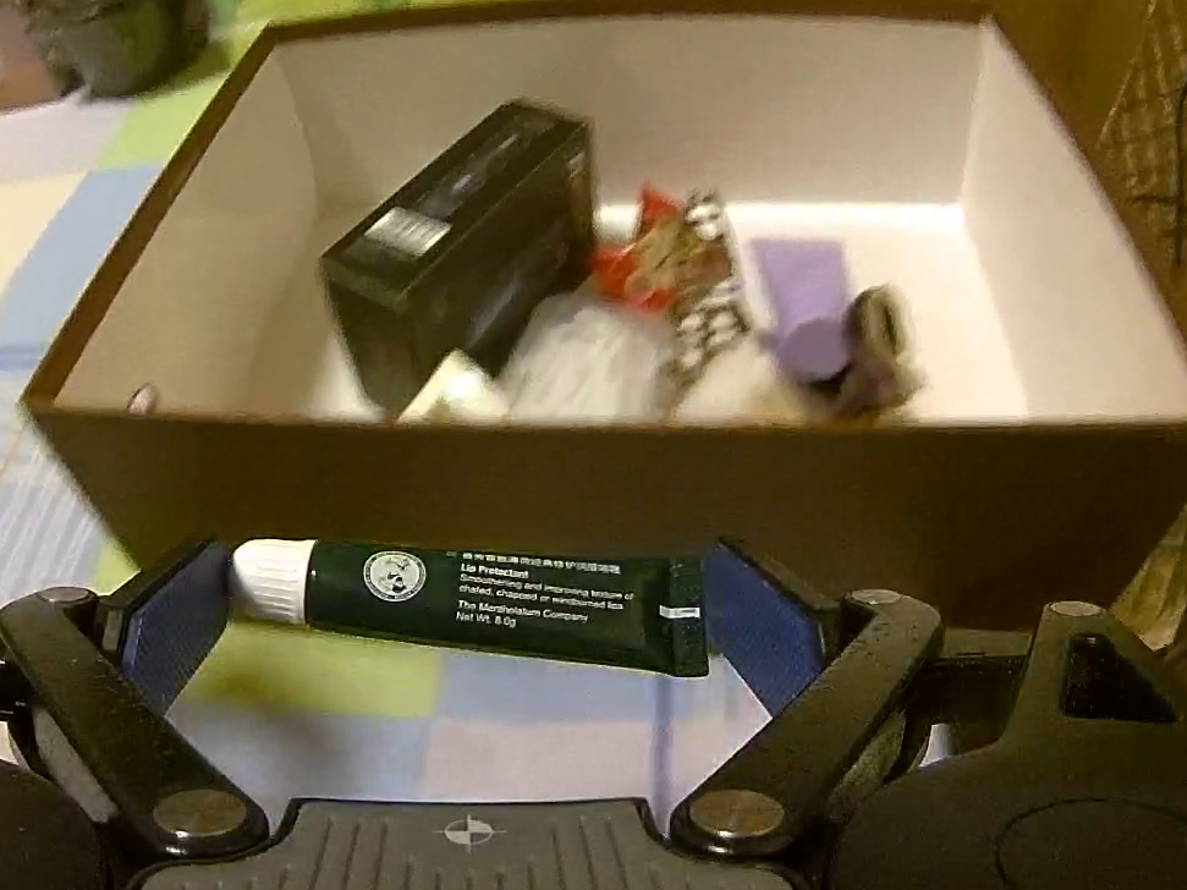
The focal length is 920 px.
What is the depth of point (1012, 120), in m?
0.336
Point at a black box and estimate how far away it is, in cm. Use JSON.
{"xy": [452, 264], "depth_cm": 33.1}
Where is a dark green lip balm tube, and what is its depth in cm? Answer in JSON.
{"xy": [602, 613], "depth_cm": 13.2}
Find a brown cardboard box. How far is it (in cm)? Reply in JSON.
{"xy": [1064, 424], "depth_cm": 18.6}
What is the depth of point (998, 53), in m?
0.342
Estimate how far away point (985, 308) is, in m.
0.371
